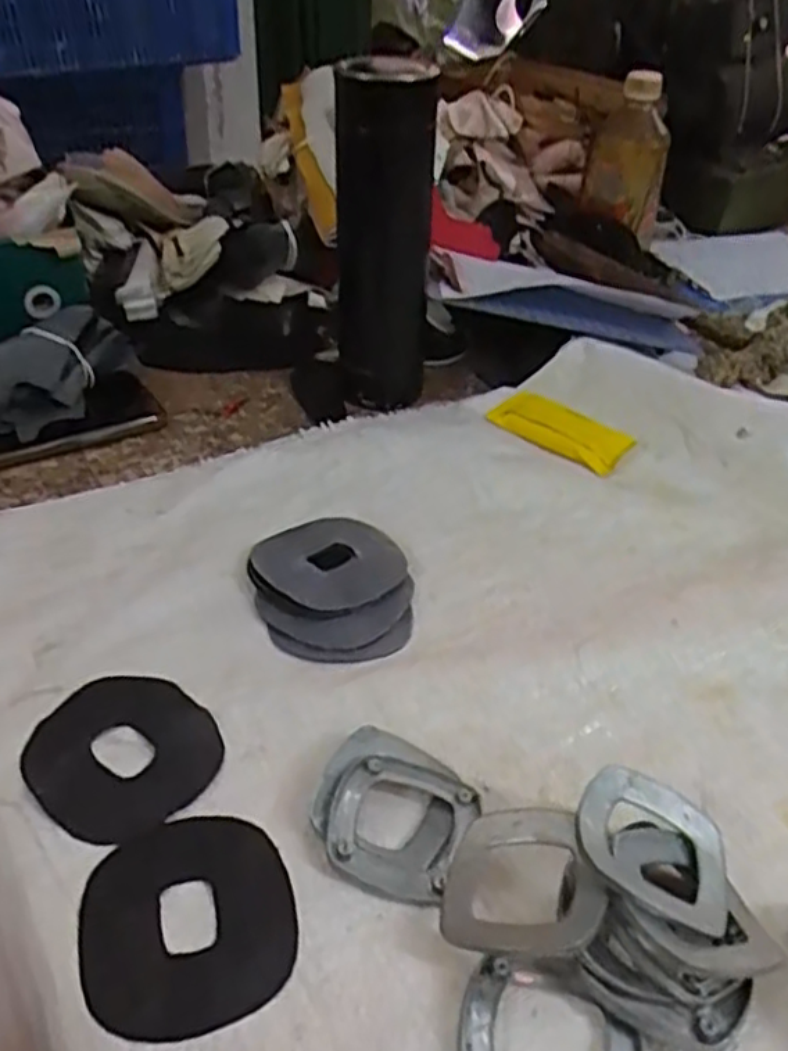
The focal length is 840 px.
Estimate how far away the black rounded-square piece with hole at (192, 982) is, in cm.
31.7
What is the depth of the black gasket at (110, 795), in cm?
36.8
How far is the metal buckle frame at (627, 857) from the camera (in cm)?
31.8
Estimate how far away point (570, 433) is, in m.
0.595
